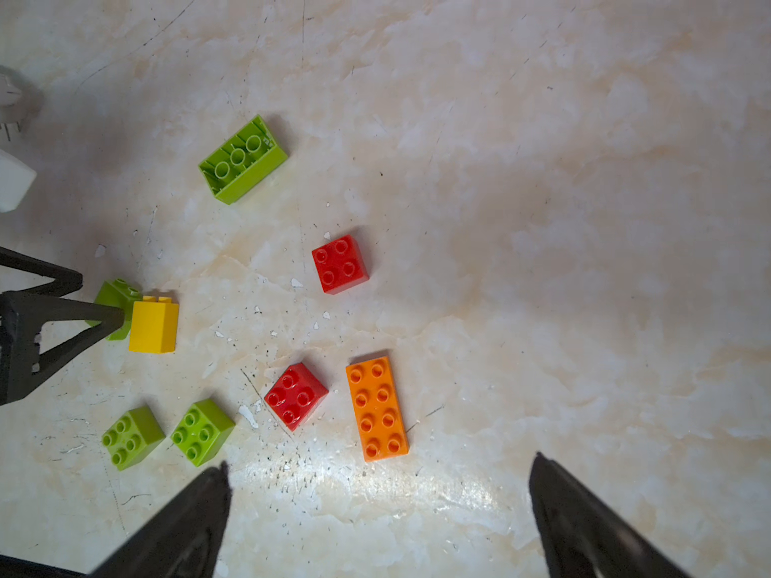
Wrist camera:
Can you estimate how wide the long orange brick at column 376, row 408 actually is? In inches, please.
About 1.3in across.
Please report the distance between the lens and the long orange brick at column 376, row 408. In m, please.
It's about 0.240m away.
